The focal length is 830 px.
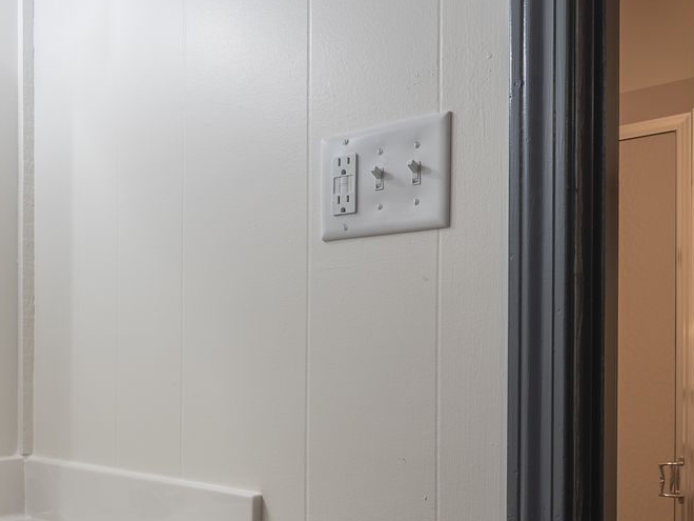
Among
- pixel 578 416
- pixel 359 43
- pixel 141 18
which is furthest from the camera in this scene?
pixel 141 18

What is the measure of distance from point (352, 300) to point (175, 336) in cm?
30

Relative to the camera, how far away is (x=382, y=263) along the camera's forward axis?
3.00ft

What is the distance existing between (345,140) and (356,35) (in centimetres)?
12

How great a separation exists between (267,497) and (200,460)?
12 centimetres

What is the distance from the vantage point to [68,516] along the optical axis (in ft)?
3.93

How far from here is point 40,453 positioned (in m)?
1.29

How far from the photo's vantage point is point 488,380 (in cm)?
82

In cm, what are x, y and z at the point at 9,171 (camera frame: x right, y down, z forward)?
(-56, -14, 136)

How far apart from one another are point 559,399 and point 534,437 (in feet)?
0.14

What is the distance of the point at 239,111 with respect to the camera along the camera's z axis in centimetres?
107

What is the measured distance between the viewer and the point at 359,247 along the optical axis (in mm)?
933

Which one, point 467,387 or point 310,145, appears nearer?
point 467,387

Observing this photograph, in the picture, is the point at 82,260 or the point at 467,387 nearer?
the point at 467,387

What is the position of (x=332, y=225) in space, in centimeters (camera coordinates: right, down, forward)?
(-2, -4, 95)

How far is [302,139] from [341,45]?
0.37ft

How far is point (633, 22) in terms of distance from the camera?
8.87 ft

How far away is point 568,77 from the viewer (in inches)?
32.1

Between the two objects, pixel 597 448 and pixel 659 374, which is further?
pixel 659 374

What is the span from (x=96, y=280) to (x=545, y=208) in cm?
71

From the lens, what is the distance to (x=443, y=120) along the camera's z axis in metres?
0.88

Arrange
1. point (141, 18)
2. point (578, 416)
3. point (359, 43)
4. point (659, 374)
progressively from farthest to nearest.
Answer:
point (659, 374), point (141, 18), point (359, 43), point (578, 416)

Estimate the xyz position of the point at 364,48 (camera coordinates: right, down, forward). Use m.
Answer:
(0.01, -0.23, 0.96)
